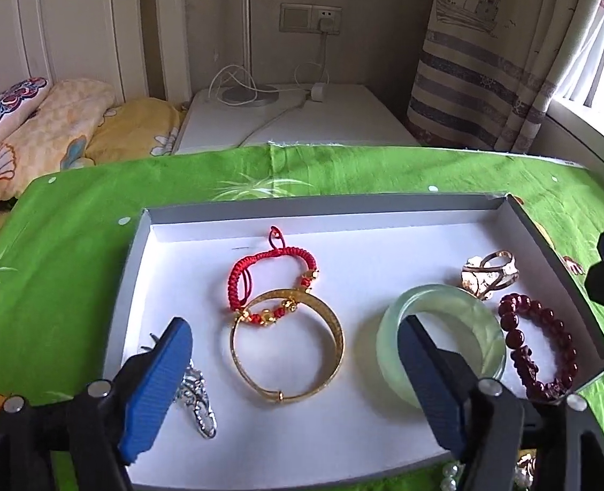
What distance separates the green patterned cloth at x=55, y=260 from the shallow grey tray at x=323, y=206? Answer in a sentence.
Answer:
It comes to 211mm.
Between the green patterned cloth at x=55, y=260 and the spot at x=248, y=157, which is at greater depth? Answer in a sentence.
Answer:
The spot at x=248, y=157, it's more distant.
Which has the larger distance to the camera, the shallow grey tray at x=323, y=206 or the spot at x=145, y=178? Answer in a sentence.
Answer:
The spot at x=145, y=178 is the farther one.
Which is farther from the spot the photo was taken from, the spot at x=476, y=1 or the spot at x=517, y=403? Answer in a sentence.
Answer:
I'd go with the spot at x=476, y=1.
